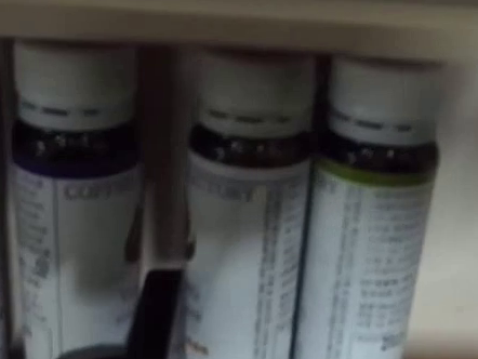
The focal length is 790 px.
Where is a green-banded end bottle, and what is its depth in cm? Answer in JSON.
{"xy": [362, 288], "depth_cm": 15.6}
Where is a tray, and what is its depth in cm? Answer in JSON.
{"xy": [204, 14], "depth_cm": 13.0}
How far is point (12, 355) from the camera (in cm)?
17.6
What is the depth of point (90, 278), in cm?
15.3
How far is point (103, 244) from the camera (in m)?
0.15
